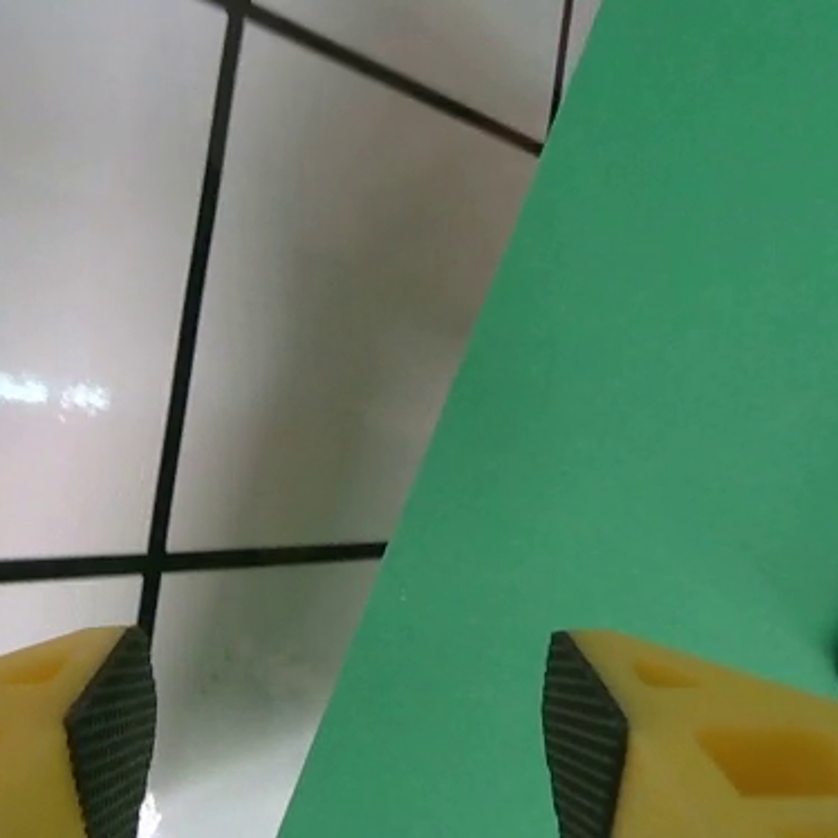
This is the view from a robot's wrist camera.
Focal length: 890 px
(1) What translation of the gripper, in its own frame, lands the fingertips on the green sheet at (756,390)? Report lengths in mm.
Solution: Move 60 mm right, 8 mm up and 45 mm forward.
